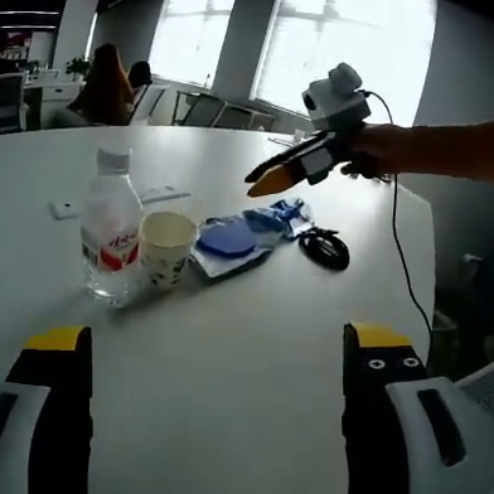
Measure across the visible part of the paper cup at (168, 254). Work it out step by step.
Physical size ≈ 9.5 cm
Edge pixels: (168, 212), (168, 287)
Size in pixels = 287 − 212 = 75 px
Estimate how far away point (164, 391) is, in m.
0.20
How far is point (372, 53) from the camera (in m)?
1.82
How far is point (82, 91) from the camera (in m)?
1.68
